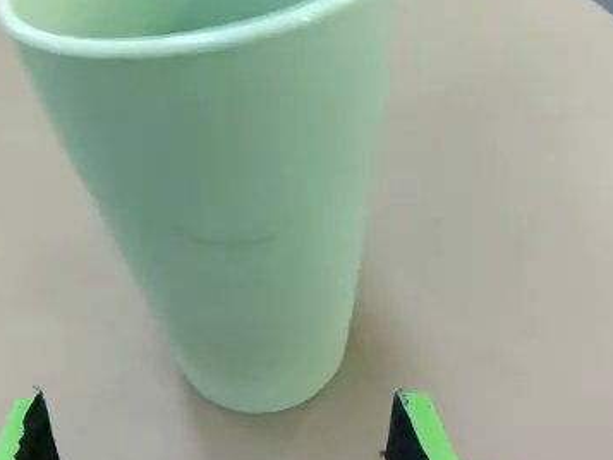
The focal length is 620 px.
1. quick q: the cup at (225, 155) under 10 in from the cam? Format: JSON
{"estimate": true}
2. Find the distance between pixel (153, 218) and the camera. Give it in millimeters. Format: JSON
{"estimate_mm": 131}
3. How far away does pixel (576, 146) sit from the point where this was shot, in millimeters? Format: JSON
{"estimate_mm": 306}
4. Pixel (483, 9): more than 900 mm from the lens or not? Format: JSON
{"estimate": false}
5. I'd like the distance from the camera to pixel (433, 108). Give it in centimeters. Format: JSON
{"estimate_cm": 32.9}
